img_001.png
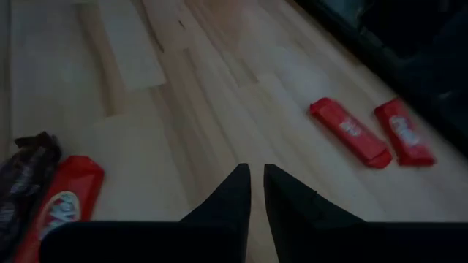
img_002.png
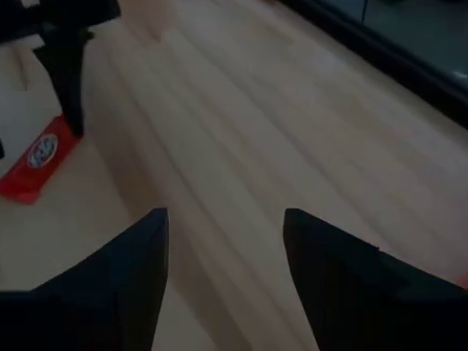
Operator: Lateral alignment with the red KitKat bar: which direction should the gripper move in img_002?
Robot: left
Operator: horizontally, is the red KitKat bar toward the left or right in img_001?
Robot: right
